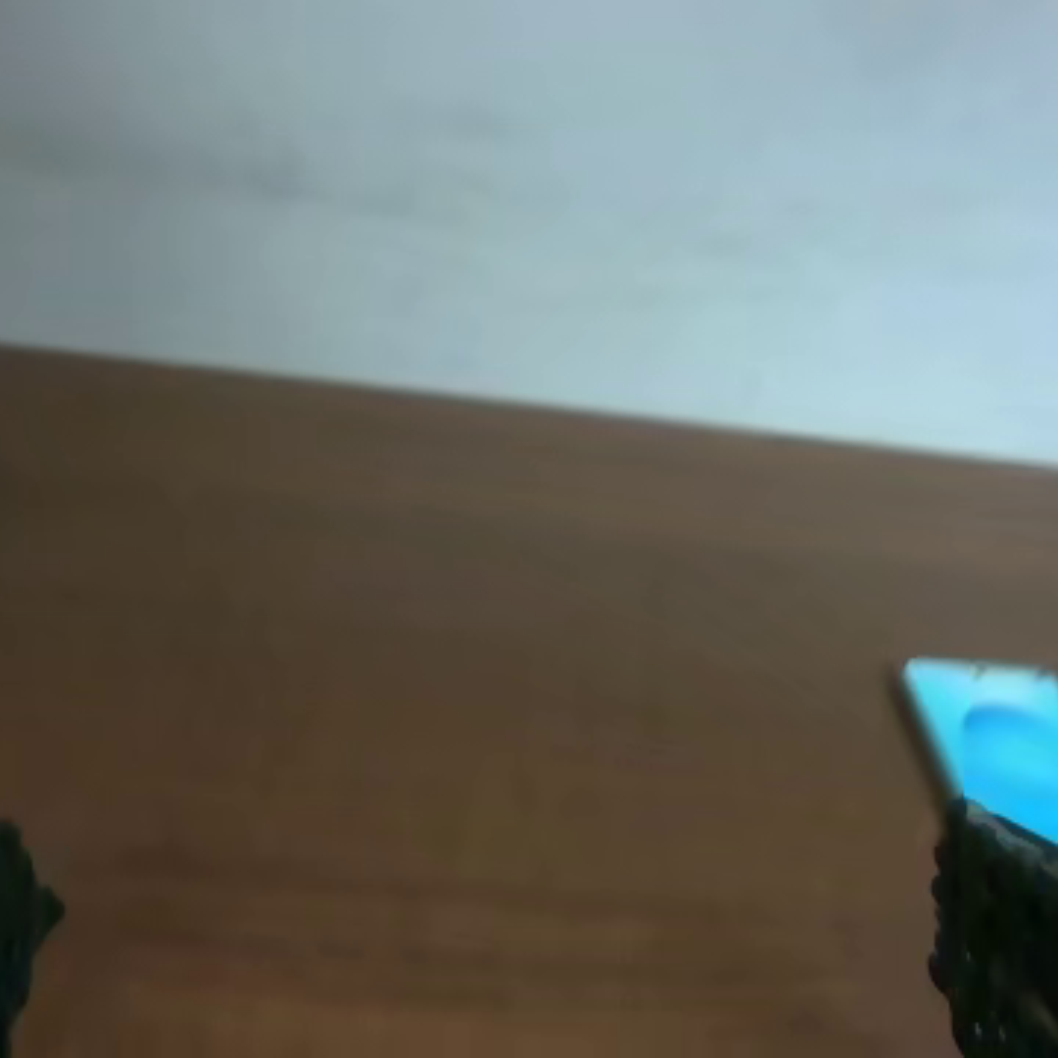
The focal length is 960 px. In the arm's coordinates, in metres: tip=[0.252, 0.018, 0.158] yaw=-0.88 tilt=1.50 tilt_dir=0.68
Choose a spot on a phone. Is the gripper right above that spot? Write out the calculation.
Phone: pixel (1018, 753)
Spot straight below the gripper: below the image
Offset right in the image: about 0.222 m
Offset up in the image: about 0.210 m
Image right, in the arm's axes = (cos(yaw), sin(yaw)) = (cos(-0.88), sin(-0.88)) = (0.637, -0.771)
Image up, in the arm's axes = (-sin(yaw), cos(yaw)) = (0.771, 0.637)
Move = offset right * image right + offset up * image up = 0.222 * (0.637, -0.771) + 0.210 * (0.771, 0.637) = (0.303, -0.037) m
New position = tip + move = (0.252, 0.018) + (0.303, -0.037) = (0.555, -0.019) m
Length of the move = sqrt(0.303^2 + (-0.037)^2) = 0.305 m
Lined up (within 0.02 m)? 0.305 >= 0.02, so no
